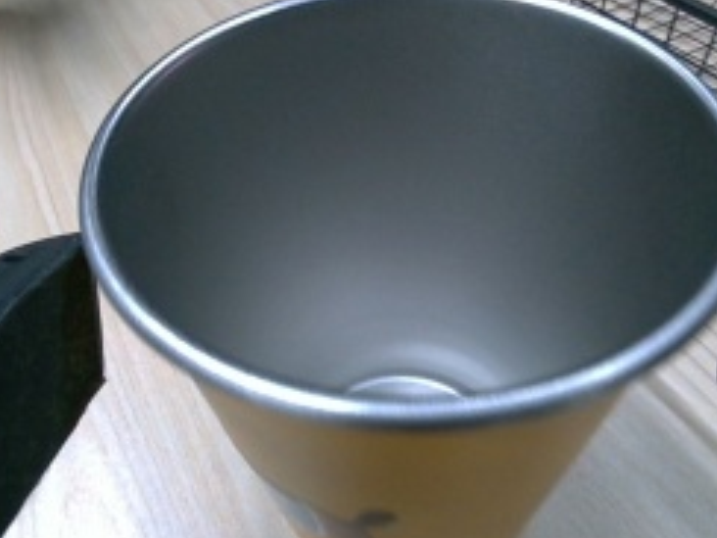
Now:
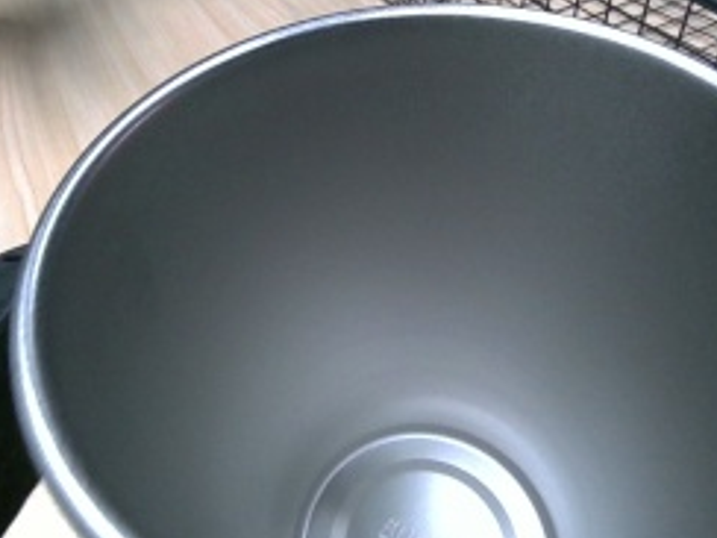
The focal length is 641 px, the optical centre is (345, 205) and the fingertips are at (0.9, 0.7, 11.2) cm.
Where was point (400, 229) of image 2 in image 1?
[381, 176]
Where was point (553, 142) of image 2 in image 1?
[512, 97]
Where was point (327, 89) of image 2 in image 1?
[319, 50]
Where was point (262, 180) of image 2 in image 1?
[264, 127]
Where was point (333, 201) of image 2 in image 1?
[324, 149]
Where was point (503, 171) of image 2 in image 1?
[470, 124]
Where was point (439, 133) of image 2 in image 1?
[414, 90]
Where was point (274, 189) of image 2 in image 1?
[274, 136]
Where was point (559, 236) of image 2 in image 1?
[521, 181]
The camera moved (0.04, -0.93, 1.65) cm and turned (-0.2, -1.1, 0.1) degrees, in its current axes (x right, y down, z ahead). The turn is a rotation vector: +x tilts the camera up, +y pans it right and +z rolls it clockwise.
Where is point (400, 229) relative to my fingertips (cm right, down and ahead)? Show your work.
In image 1: (381, 176)
Lens distortion: small
With the camera's turn undone = (381, 176) rotated by (0.2, 1.1, -0.1) degrees = (393, 174)
Disparity in y = 174 − 229 = -55 px
Pixels from centre = 174 − 205 = -31 px
Depth = (focal length × move down − pixels from centre × move ahead) ÷ disparity = (641 × (-0.93) − (-31) × 1.65) ÷ (-55) = (-596.13 − (-51.15)) ÷ (-55) = -544.98 ÷ (-55) = 9.9 cm
Right of the camera = (x − centre x) × depth ÷ focal length = (400 − 345) × 9.9 ÷ 641 = 0.8 cm
Down from the camera = (y − centre y) × depth ÷ focal length = (229 − 205) × 9.9 ÷ 641 = 0.4 cm
From the fingertips = (right, down, depth) − fingertips = (0.8, 0.4, 9.9) − (0.9, 0.7, 11.2) = (-0.1, -0.3, -1.3) cm
Between the fingers? yes
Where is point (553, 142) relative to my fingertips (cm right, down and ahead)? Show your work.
In image 1: (512, 97)
Lens distortion: small
With the camera's turn undone = (512, 97) rotated by (0.2, 1.1, -0.1) degrees = (525, 94)
Disparity in y = 94 − 142 = -48 px
Pixels from centre = 94 − 205 = -111 px
Depth = (focal length × move down − pixels from centre × move ahead) ÷ disparity = (641 × (-0.93) − (-111) × 1.65) ÷ (-48) = (-596.13 − (-183.15)) ÷ (-48) = -412.98 ÷ (-48) = 8.6 cm
Right of the camera = (x − centre x) × depth ÷ focal length = (553 − 345) × 8.6 ÷ 641 = 2.8 cm
Down from the camera = (y − centre y) × depth ÷ focal length = (142 − 205) × 8.6 ÷ 641 = -0.8 cm
From the fingertips = (right, down, depth) − fingertips = (2.8, -0.8, 8.6) − (0.9, 0.7, 11.2) = (1.9, -1.5, -2.6) cm
Between the fingers? no
